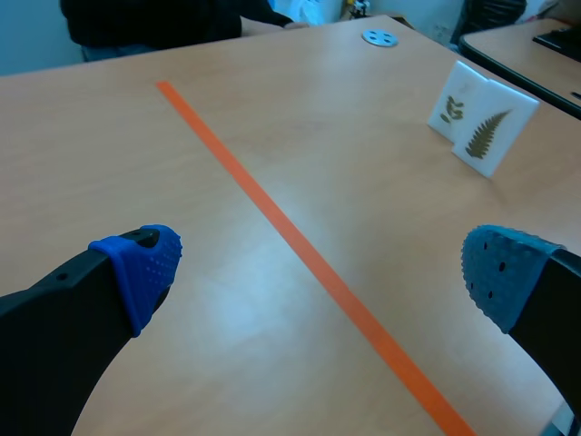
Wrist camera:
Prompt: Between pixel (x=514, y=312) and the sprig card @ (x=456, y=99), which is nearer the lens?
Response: Pixel (x=514, y=312).

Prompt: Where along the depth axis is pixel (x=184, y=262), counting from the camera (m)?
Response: 0.322 m.

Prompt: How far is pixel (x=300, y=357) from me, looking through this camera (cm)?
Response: 28.3 cm.

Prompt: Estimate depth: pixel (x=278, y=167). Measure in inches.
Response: 16.2 in.

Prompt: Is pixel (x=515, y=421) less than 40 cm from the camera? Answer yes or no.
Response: Yes.

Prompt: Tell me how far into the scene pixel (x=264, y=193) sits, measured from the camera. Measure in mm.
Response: 385 mm.

